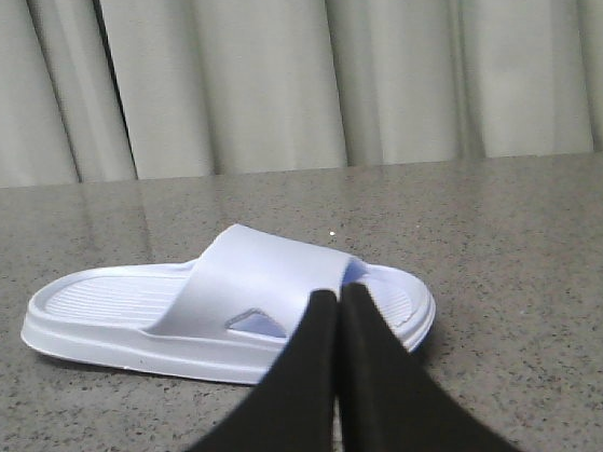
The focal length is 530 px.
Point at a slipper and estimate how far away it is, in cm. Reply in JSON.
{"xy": [215, 316], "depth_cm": 26.6}
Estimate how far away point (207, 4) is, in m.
0.612
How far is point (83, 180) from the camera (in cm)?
67.9
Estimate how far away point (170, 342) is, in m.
0.275
